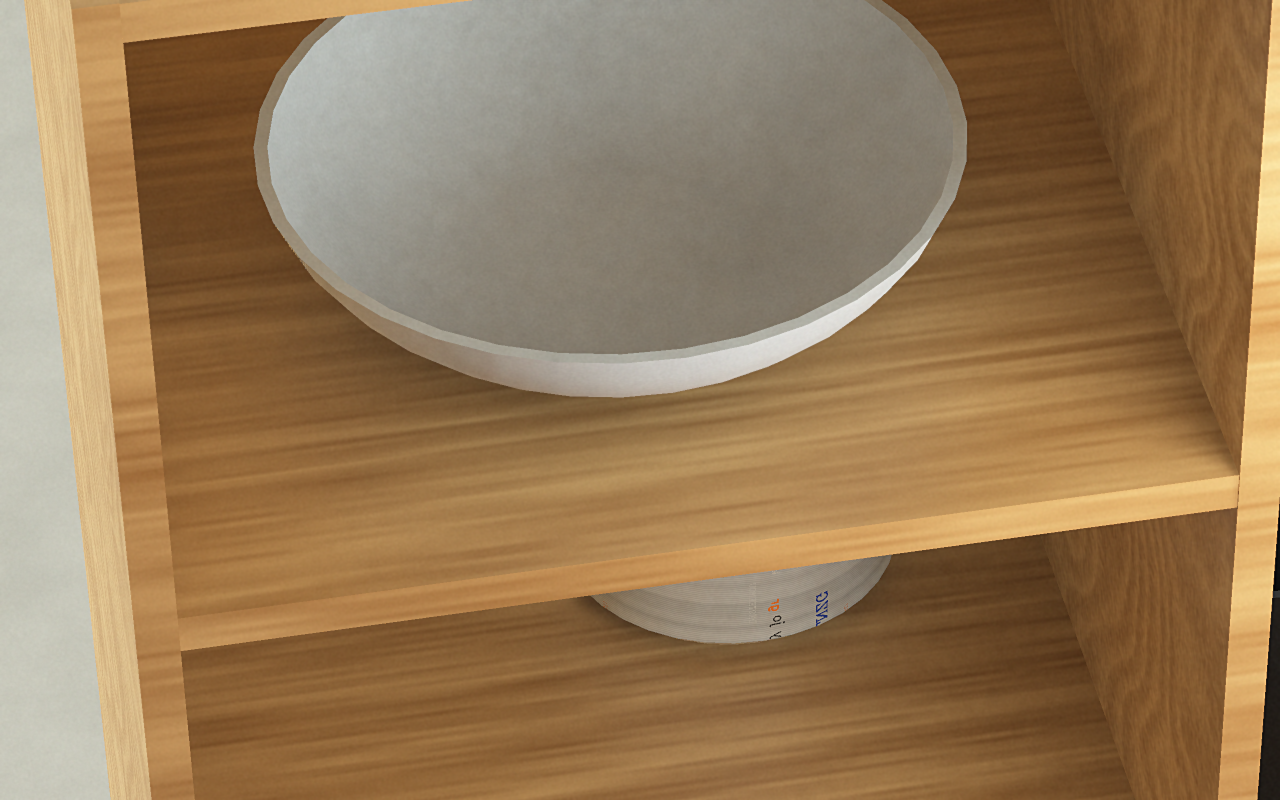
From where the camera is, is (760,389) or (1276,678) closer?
(760,389)

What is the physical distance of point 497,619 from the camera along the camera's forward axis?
1.391 metres

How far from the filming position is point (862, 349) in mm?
1223

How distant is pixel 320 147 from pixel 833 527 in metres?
0.153

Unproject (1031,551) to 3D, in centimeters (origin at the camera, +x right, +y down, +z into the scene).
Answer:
(9.7, 3.8, 140.7)

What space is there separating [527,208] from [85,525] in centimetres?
20.8

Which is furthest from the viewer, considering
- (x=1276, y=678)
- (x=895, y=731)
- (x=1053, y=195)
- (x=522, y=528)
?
(x=1276, y=678)

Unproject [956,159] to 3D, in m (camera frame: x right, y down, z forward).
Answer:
(0.068, -0.052, 1.214)

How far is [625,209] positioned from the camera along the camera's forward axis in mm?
1256

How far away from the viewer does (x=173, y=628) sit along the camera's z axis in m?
1.162

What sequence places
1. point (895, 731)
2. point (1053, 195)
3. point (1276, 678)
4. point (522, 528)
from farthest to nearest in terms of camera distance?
point (1276, 678)
point (895, 731)
point (1053, 195)
point (522, 528)

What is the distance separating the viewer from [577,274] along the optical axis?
1238 mm

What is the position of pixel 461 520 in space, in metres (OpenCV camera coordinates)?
(-0.037, 0.025, 1.183)

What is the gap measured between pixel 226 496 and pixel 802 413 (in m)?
0.124

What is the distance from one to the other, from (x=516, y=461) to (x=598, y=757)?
17.3cm

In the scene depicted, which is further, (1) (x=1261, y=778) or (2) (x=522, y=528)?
(1) (x=1261, y=778)

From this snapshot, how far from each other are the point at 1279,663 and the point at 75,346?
546mm

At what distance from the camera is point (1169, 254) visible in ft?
4.028

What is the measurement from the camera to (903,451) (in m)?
1.197

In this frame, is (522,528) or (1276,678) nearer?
(522,528)

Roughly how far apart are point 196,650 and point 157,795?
0.637 ft

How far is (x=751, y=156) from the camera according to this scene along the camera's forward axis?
4.156 feet

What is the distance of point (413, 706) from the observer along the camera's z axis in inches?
53.84
